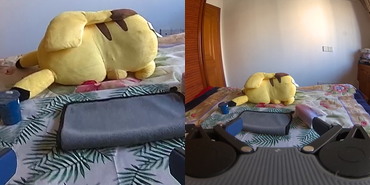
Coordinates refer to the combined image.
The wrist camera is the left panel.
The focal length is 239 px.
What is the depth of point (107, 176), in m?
0.375
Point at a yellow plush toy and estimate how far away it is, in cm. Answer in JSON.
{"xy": [98, 53], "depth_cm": 69.8}
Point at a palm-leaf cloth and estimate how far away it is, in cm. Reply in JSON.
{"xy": [92, 180], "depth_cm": 36.9}
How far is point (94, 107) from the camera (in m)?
0.557
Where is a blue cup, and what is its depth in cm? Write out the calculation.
Location: (7, 108)
Edges: (5, 90), (7, 125)
Apparent size = sqrt((7 - 5)^2 + (125 - 90)^2) = 35 px
True size: about 8.1 cm
Depth = focal length * true size / apparent size = 239 * 8.1 / 35 = 55.3 cm
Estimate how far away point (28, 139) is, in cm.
48.0
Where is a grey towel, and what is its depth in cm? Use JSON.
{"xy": [129, 121], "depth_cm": 48.7}
